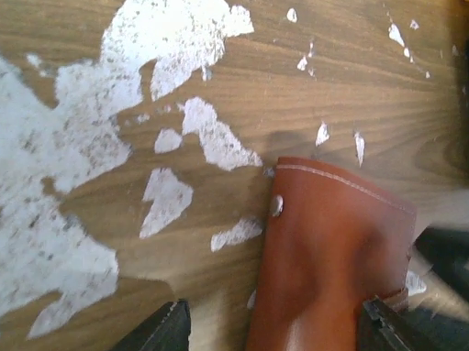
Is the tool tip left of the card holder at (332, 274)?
yes
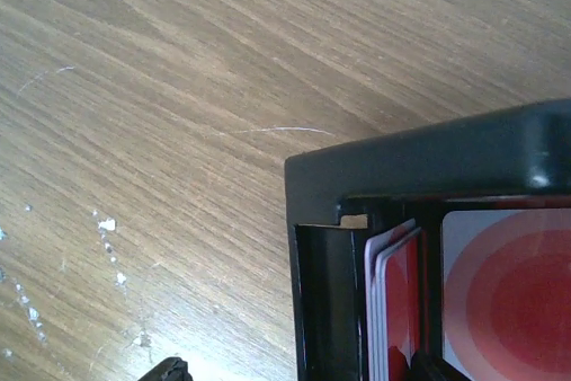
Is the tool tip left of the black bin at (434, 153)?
yes
